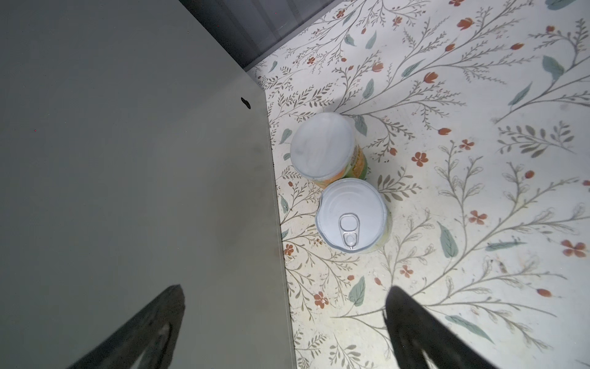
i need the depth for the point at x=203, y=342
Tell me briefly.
From the lens, the point at x=203, y=342 is about 17.3 cm away.

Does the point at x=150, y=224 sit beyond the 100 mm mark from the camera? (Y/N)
Y

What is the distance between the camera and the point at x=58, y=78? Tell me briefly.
The point at x=58, y=78 sits 13.9 cm from the camera.

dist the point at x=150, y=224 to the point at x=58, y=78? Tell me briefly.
The point at x=150, y=224 and the point at x=58, y=78 sit about 11.0 cm from each other.

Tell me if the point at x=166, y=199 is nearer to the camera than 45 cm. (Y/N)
Y

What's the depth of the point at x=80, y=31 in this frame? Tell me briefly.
In this image, the depth of the point at x=80, y=31 is roughly 15.9 cm.

